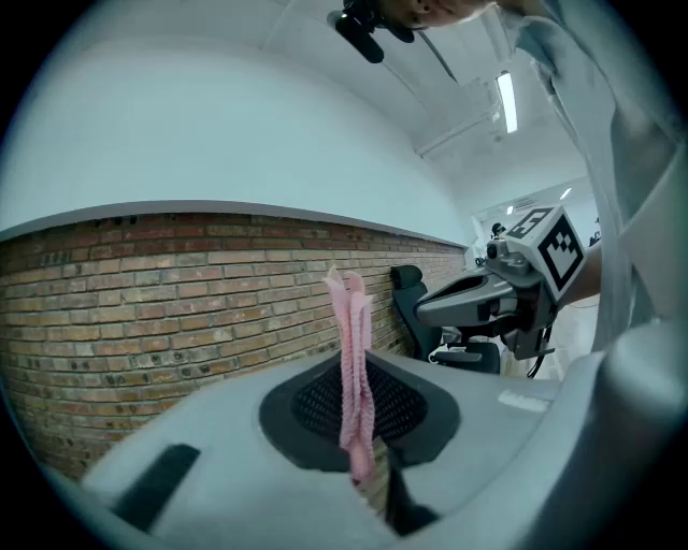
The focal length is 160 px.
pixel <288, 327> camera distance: 0.677m.
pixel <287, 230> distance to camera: 0.753m.
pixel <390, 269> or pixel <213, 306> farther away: Pixel <390, 269>.
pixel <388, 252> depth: 1.241m.
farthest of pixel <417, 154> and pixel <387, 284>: Pixel <417, 154>.
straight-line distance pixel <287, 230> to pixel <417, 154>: 2.418m.
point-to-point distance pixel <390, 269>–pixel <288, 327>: 0.846m.
